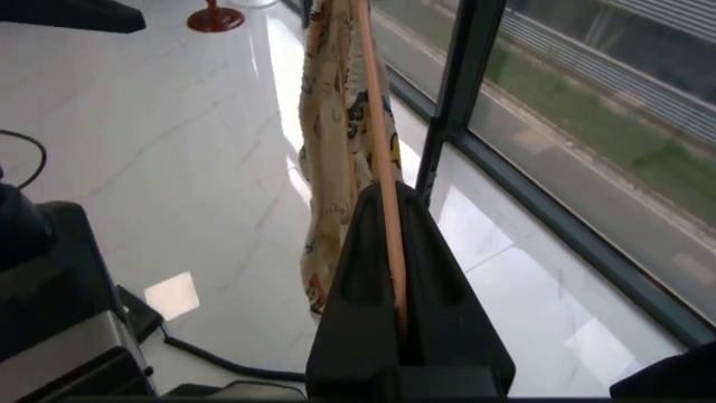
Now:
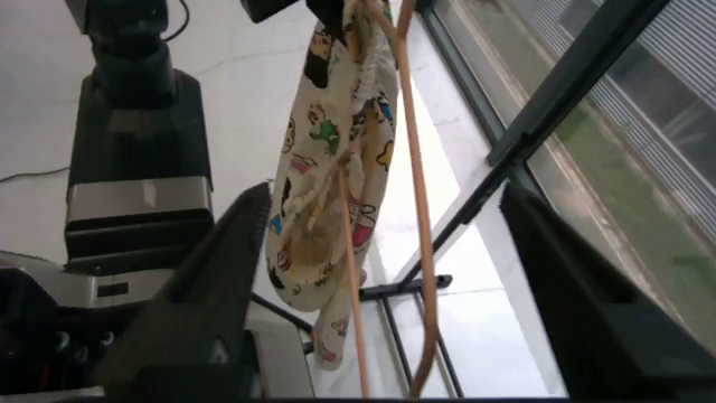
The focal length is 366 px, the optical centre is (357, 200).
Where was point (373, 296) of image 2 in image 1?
hidden
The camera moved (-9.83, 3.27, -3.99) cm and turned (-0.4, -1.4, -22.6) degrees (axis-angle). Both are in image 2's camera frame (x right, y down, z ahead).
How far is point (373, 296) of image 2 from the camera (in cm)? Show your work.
In image 1: hidden, so can't triangulate
Depth ~ 137.5 cm
